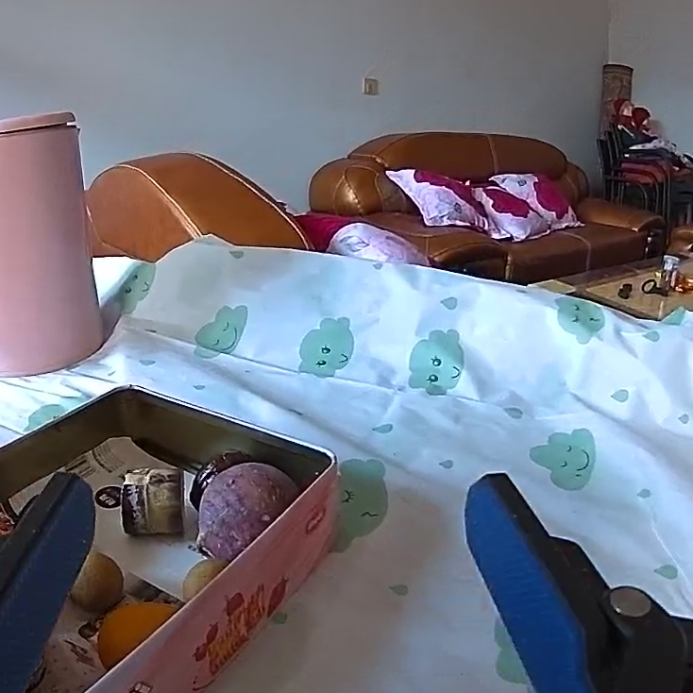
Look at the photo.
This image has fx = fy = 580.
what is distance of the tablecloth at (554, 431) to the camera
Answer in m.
0.36 m
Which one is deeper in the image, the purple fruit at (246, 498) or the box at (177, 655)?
the purple fruit
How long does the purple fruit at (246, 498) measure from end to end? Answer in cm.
5 cm
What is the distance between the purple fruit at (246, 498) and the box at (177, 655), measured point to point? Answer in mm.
77 mm
